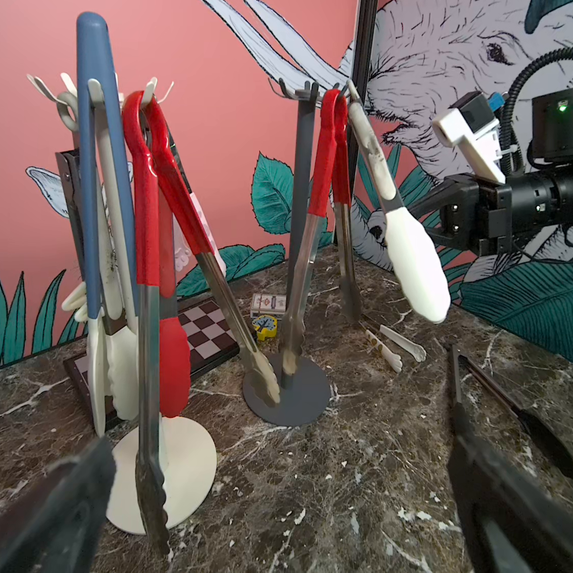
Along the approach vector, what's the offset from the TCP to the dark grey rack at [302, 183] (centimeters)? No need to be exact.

About 33 centimeters along the axis.

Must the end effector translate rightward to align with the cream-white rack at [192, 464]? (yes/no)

no

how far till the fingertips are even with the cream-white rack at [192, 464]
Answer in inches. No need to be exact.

Around 9 inches forward.

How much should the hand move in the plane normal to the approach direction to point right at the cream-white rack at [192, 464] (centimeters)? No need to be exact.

Shift 11 centimeters left and 33 centimeters down.

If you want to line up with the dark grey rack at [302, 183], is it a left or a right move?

Right, no doubt.

